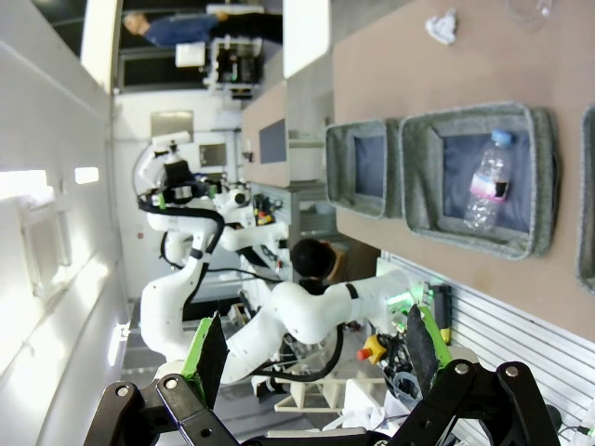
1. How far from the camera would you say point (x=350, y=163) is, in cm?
95.2 centimeters.
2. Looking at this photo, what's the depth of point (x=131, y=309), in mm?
5546 millimeters, roughly.
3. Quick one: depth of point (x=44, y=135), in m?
2.467 meters.
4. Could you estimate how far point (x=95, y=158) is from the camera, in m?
Looks like 4.295 meters.
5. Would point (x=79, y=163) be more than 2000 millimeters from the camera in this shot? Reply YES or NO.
YES.
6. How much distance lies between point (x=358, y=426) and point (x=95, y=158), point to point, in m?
Around 4.845 meters.
